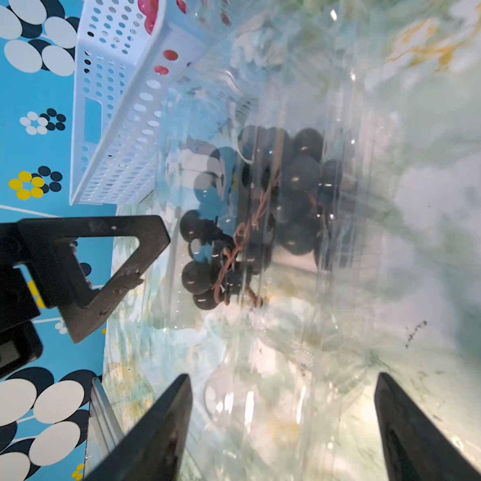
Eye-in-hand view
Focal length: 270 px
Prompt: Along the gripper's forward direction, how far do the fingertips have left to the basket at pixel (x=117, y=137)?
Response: About 17.8 centimetres.

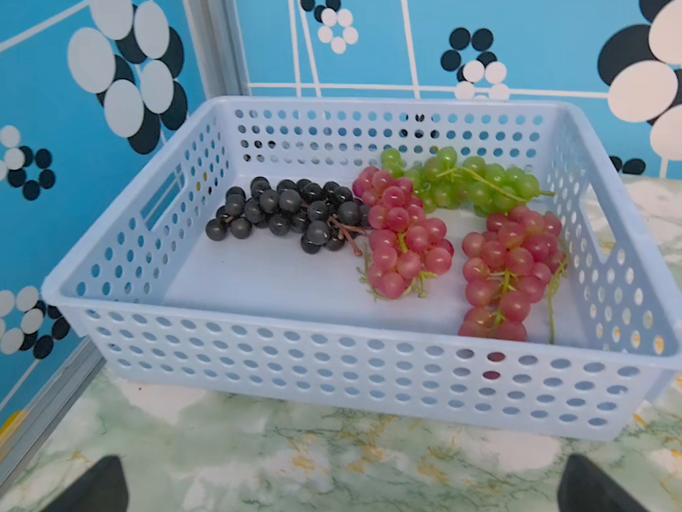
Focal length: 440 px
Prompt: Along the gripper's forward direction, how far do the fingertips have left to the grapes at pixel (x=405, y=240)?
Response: About 23.4 centimetres.

